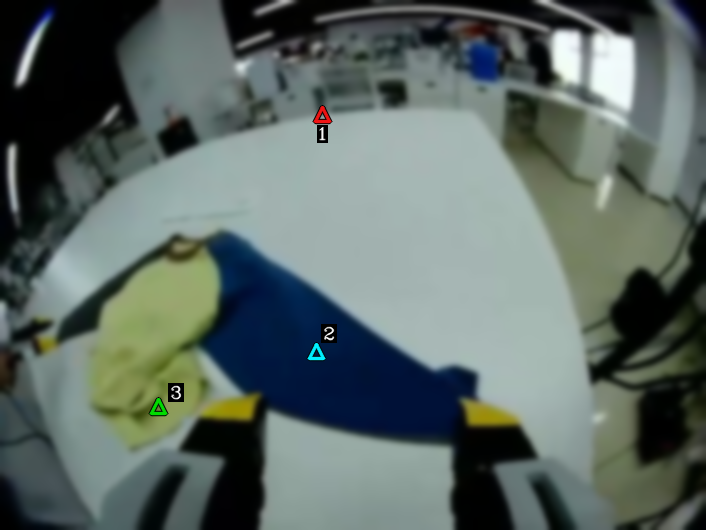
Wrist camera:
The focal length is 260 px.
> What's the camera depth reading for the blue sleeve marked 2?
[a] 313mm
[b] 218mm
[b] 218mm
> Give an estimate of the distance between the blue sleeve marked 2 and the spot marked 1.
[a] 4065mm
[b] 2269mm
[b] 2269mm
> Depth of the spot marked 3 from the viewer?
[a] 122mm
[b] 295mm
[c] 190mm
[c] 190mm
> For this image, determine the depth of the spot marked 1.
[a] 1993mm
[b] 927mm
[a] 1993mm
